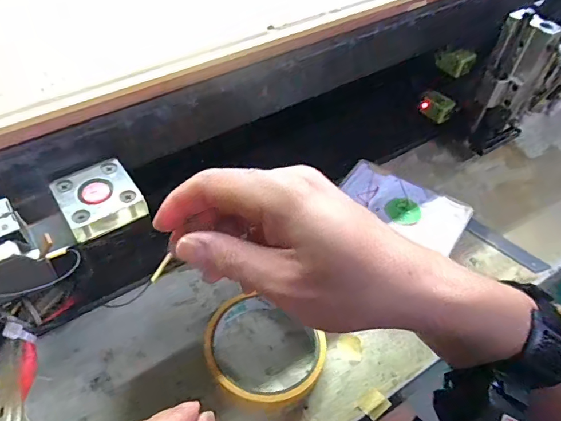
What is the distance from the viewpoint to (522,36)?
1.284 feet

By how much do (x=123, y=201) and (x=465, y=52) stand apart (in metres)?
0.342

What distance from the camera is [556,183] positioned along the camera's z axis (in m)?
0.471

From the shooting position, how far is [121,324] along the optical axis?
0.336 metres

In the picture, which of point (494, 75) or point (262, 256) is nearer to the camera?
point (262, 256)

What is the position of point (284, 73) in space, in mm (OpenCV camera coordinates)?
(2, -92, 304)

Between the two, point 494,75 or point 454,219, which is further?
point 494,75

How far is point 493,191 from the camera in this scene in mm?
474

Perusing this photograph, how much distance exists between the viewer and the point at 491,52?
41.7 centimetres

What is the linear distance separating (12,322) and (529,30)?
436mm

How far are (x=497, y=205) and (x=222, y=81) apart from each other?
0.330m

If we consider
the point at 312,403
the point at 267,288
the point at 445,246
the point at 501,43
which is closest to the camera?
the point at 267,288

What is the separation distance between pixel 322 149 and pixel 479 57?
0.559 feet

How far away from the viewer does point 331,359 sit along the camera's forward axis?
1.070 ft

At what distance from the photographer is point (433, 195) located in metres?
0.378

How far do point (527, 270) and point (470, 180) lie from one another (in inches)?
4.46

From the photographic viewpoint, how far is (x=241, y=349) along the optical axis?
12.92 inches

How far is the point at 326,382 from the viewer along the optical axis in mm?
314

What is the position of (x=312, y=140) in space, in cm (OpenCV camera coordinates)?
(3.5, -7.6, 49.0)

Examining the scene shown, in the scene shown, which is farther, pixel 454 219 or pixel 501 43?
pixel 501 43

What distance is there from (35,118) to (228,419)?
22.6 centimetres

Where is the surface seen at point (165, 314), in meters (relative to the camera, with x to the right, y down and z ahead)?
(-0.096, 0.087, 0.348)

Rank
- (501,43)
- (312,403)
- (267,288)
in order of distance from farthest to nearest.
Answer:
(501,43) > (312,403) > (267,288)
